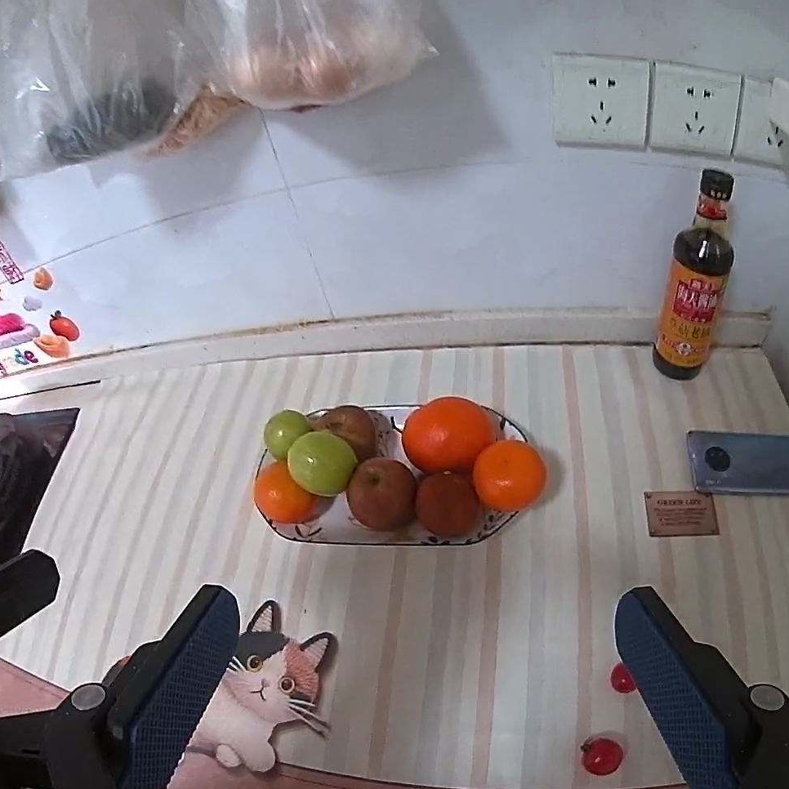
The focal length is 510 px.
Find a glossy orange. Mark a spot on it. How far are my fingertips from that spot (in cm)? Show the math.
Where the fingertips would meet: pixel (429, 591), depth: about 12.9 cm
Glossy orange: pixel (508, 470), depth: about 41.1 cm
Ahead = object depth - fingertip depth = 41.1 - 12.9 = 28.2 cm
Right of the fingertips: about 6.7 cm
Down from the fingertips: about -2.2 cm
Distance = sqrt(ahead^2 + right^2 + down^2) = sqrt(28.2^2 + 6.7^2 + (-2.2)^2) = 29.1 cm
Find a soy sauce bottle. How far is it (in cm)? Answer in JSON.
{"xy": [703, 252], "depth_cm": 39.8}
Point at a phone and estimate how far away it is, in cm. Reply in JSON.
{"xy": [730, 462], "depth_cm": 45.1}
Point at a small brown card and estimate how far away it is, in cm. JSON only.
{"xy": [675, 514], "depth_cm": 43.9}
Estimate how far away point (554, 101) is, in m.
0.350
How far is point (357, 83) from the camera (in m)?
0.278
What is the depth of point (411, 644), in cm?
41.1
